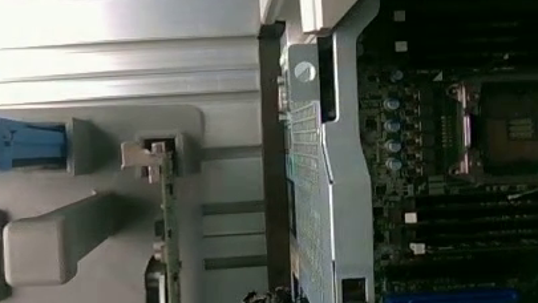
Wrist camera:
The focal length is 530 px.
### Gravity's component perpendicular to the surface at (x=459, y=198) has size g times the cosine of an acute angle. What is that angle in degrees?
9

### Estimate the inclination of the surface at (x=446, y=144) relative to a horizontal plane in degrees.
2

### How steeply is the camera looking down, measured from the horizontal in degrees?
87

